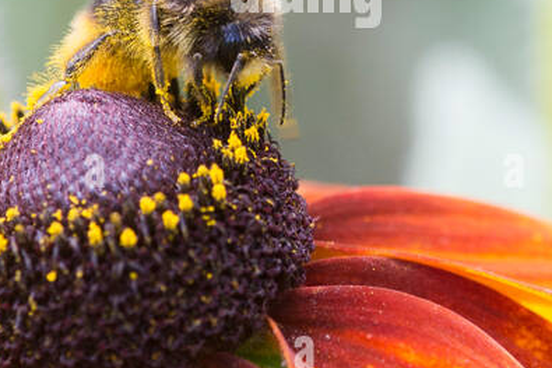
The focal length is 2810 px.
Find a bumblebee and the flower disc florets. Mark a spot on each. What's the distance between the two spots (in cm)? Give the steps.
Bumblebee: pixel (175, 34), depth ≈ 16.0 cm
Flower disc florets: pixel (106, 241), depth ≈ 14.3 cm
Difference across the image ≈ 1.1 cm
Depth difference = 16.0 - 14.3 = 1.7 cm
Straight-line distance = √(difference across the image² + depth difference²) = √(1.1² + 1.7²) = 2.0 cm
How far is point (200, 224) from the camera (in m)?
0.144
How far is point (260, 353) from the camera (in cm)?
14.7
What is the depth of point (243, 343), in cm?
14.6
